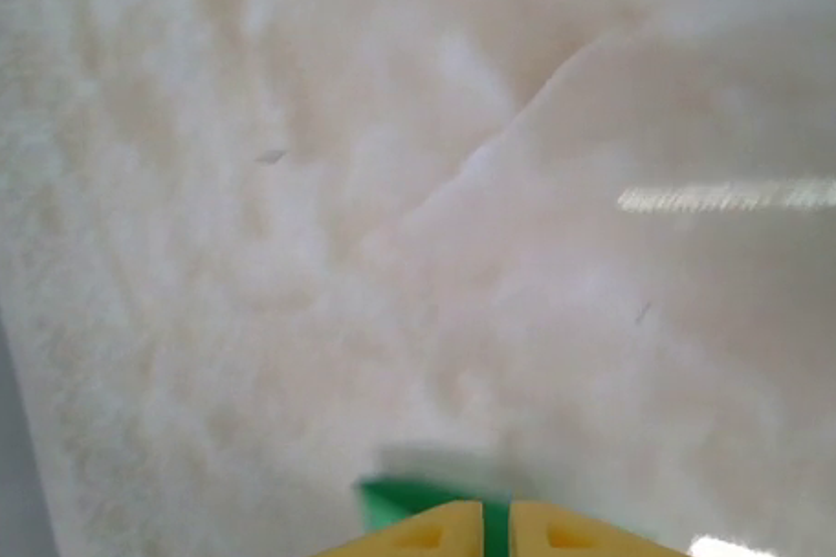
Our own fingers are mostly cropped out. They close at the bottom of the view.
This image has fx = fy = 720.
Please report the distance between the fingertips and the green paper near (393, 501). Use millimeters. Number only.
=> 112
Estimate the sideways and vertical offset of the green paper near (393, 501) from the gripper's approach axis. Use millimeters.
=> 28 left, then 72 down
